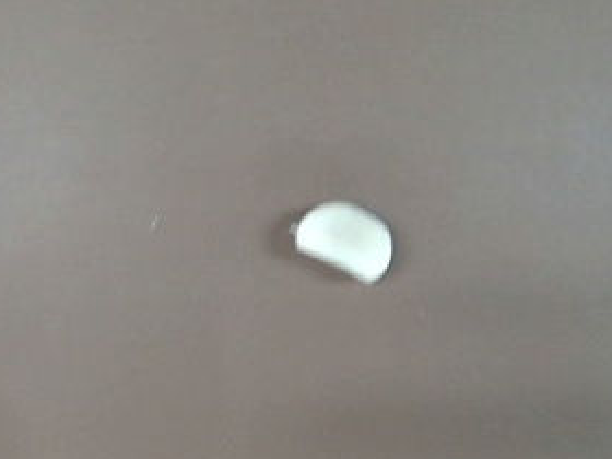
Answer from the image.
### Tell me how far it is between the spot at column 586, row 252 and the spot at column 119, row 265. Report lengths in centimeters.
32.1 cm.

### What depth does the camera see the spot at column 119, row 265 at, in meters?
0.584 m.

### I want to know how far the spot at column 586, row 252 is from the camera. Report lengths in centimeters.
61.6 cm.

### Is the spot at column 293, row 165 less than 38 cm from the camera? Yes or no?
No.

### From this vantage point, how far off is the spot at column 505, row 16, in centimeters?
61.0 cm.

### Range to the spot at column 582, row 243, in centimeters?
61.6 cm.

